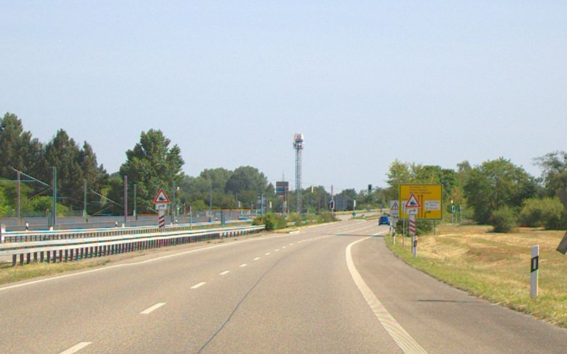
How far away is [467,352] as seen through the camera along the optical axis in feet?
67.2

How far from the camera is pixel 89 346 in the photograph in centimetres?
2067

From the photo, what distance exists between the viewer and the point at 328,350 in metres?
20.5

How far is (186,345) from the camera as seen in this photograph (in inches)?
825
